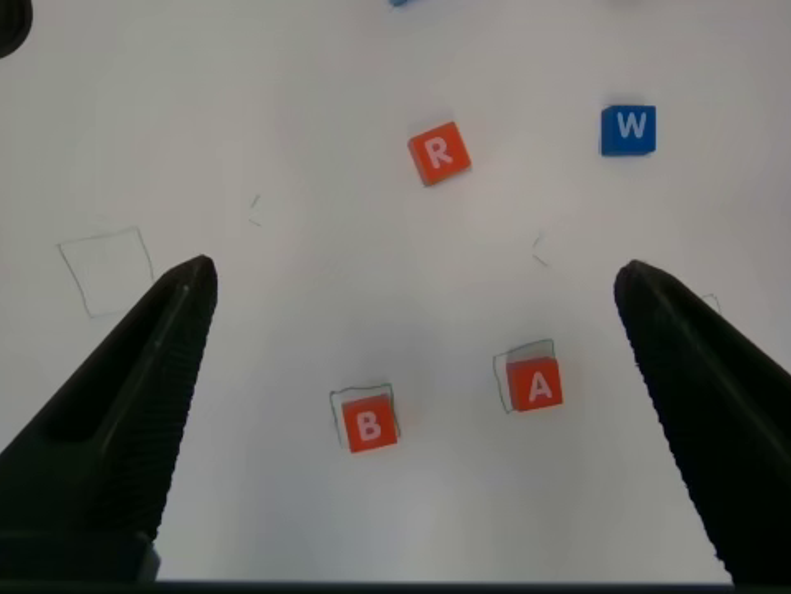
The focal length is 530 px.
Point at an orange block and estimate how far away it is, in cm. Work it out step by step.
Position in the image: (437, 147)
Edges: (415, 164), (462, 144)
Span in pixels = √((462 − 415)² + (164 − 144)²) = 51 px
Real span ≈ 3.2 cm
Depth = focal length × real span ÷ span in pixels = 530 × 3.2 ÷ 51 = 33.3 cm
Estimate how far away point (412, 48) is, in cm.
34.0
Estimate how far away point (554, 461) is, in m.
0.357
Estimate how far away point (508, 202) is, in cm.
34.9
